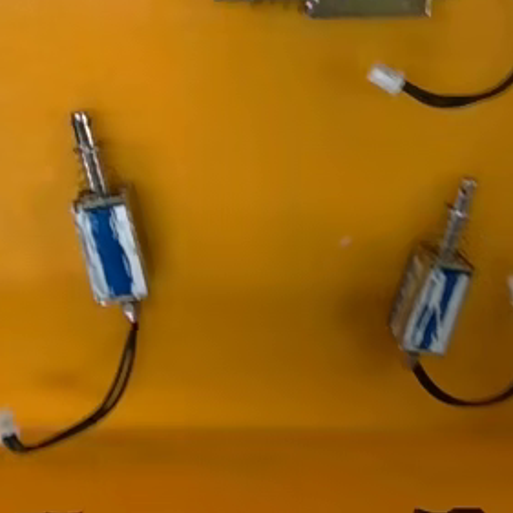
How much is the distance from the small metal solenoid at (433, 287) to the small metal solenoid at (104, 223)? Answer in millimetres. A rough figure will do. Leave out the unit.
94

